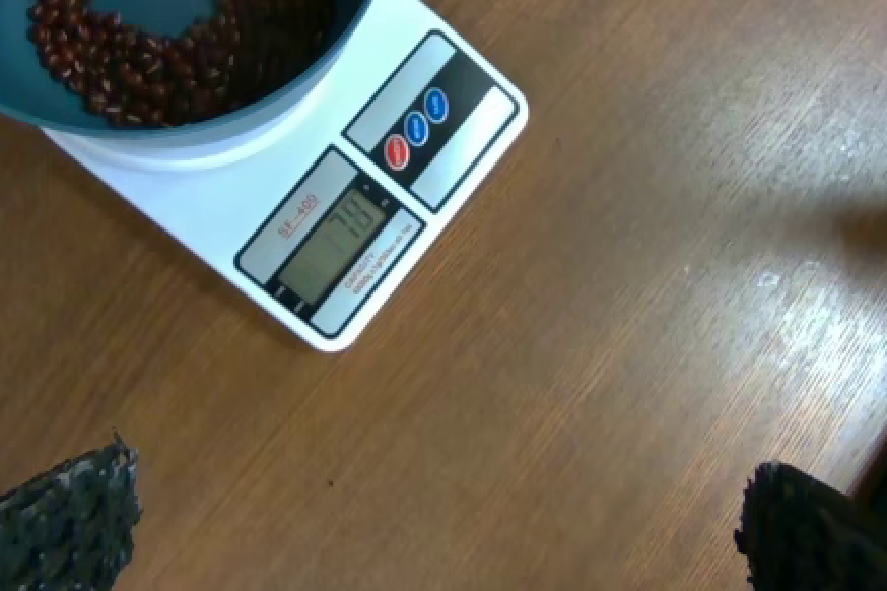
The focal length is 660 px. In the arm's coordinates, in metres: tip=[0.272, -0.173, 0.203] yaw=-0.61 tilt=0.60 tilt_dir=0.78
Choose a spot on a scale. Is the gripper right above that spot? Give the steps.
Scale: at (313, 202)
Where the gripper would land: (393, 396)
Error right in the image ≈ -0.038 m
Error up in the image ≈ 0.086 m
Image right, in the arm's axes = (cos(yaw), sin(yaw)) = (cos(-0.61), sin(-0.61)) = (0.820, -0.573)
Image up, in the arm's axes = (-sin(yaw), cos(yaw)) = (0.573, 0.820)
Move = error right × image right + error up × image up = -0.038 × (0.820, -0.573) + 0.086 × (0.573, 0.820) = (0.018, 0.092) m
New position = tip + move = (0.272, -0.173) + (0.018, 0.092) = (0.290, -0.081) m
Length of the move = √(0.018² + 0.092²) = 0.094 m
Lined up (within 0.02 m)? 0.094 ≥ 0.02, so no
